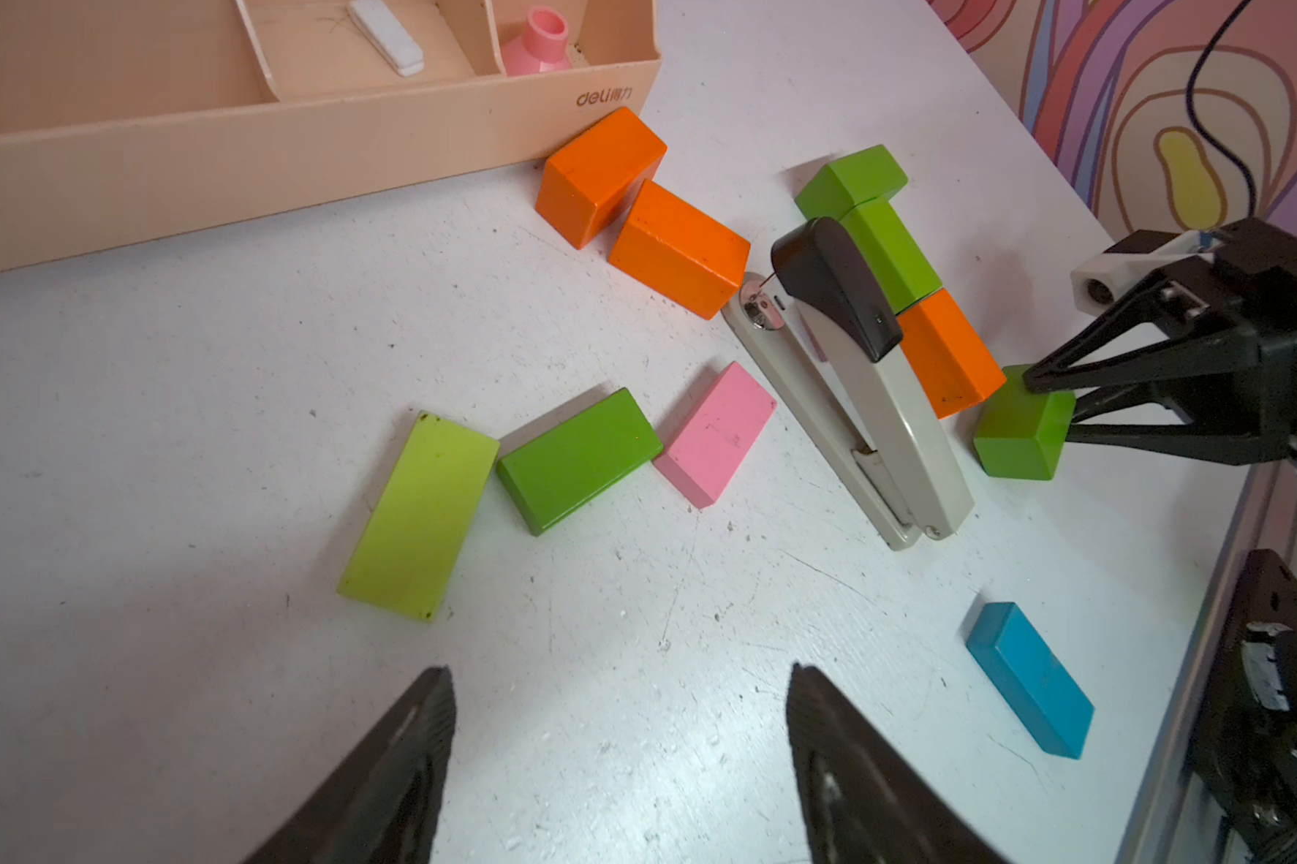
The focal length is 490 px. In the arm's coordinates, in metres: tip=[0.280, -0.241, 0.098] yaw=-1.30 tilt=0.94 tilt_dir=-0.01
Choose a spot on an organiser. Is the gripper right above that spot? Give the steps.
Organiser: at (292, 132)
Where the gripper would land: (531, 677)
Gap right in the image ≈ -0.099 m
Gap up in the image ≈ 0.153 m
Image right, in the arm's axes = (cos(yaw), sin(yaw)) = (cos(-1.30), sin(-1.30)) = (0.267, -0.964)
Image up, in the arm's axes = (-sin(yaw), cos(yaw)) = (0.964, 0.267)
Move = gap right * image right + gap up * image up = -0.099 * (0.267, -0.964) + 0.153 * (0.964, 0.267) = (0.121, 0.136) m
Goal = tip + move = (0.280, -0.241) + (0.121, 0.136) = (0.401, -0.105) m
Length of the move = sqrt(0.121^2 + 0.136^2) = 0.182 m
Lined up (within 0.02 m)? 0.182 >= 0.02, so no
